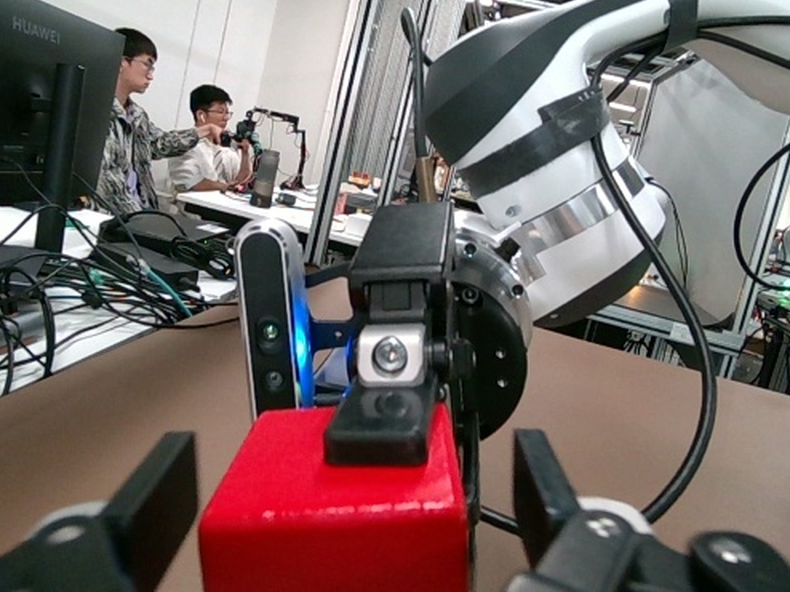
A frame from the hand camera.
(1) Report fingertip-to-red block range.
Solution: 4 centimeters.
